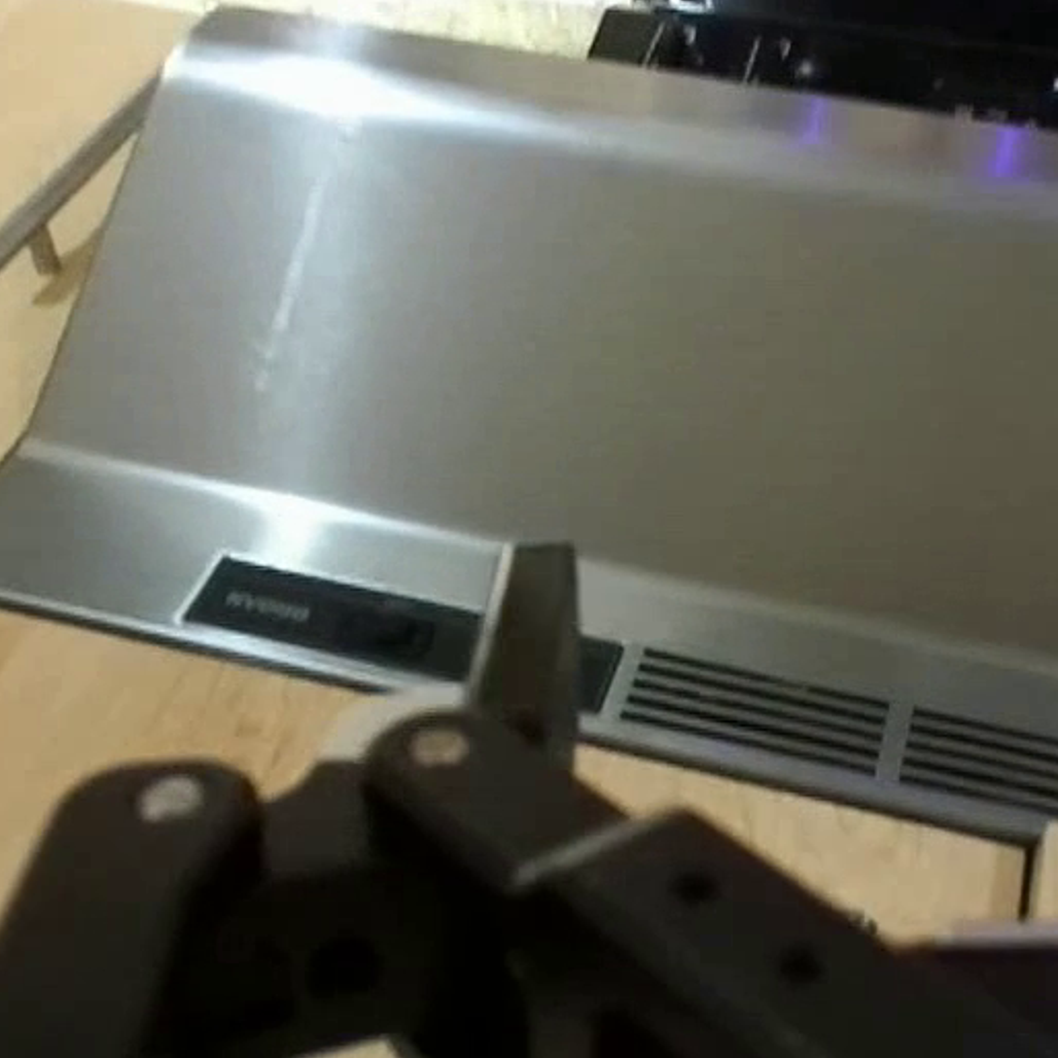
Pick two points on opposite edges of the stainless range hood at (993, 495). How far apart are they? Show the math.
Actual size ≈ 21.3 cm
Opposite edges: (943, 819), (1050, 135)
Apparent size = √((1050 - 943)² + (819 - 135)²) = 692 px
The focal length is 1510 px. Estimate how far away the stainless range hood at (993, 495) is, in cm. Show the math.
Depth = focal length · actual size / apparent size = 1510 · 21.3 / 692 = 46.5 cm
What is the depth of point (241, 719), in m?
0.485
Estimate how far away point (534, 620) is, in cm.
13.7
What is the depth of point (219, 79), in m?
0.487
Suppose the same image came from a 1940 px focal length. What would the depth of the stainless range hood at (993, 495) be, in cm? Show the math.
Depth = focal length · actual size / apparent size = 1940 · 21.3 / 692 = 59.7 cm
